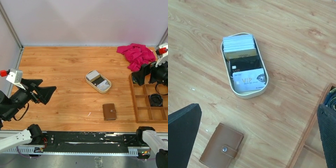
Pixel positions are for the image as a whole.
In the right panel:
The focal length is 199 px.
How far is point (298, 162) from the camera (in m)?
0.481
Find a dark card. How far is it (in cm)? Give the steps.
Position in the image: (242, 66)
Edges: (230, 68), (260, 60)
Apparent size = √((260 - 230)² + (68 - 60)²) = 31 px
True size ≈ 8.7 cm
Distance from the camera = focal length × true size / apparent size = 199 × 8.7 / 31 = 55.8 cm
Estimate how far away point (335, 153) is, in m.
0.108
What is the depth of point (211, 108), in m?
0.546
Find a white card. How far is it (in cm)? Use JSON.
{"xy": [248, 81], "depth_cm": 54.7}
